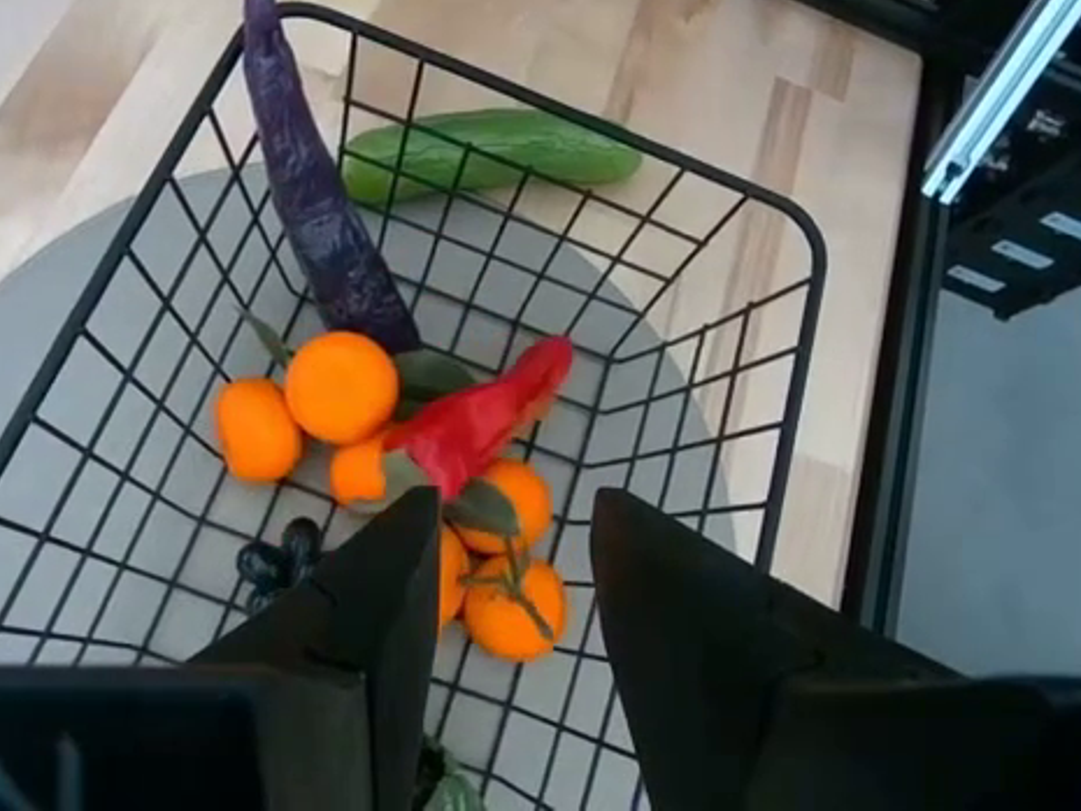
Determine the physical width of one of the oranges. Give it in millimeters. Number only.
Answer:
45
